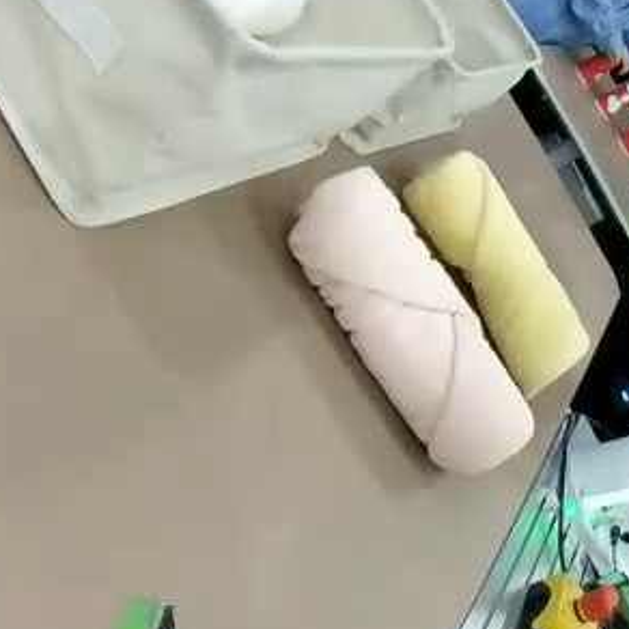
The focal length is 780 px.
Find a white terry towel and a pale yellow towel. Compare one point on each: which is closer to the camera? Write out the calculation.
White terry towel: at (397, 304), depth ~ 48.3 cm
Pale yellow towel: at (459, 203), depth ~ 63.4 cm
Compare the depths: 48.3 < 63.4
Closer: white terry towel
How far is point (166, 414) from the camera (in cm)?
37.2
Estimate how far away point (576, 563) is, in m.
0.993
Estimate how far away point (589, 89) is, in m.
2.285
